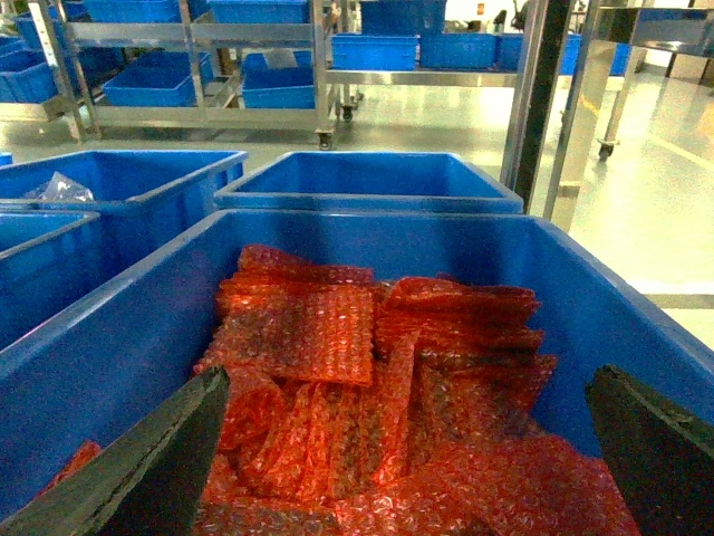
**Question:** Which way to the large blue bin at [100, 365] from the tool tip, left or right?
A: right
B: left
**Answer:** B

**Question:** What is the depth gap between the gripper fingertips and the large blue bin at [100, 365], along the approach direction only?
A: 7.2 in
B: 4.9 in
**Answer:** B

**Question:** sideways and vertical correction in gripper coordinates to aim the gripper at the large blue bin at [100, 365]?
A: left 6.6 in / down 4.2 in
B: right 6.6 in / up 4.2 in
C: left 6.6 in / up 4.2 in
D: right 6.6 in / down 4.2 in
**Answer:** A

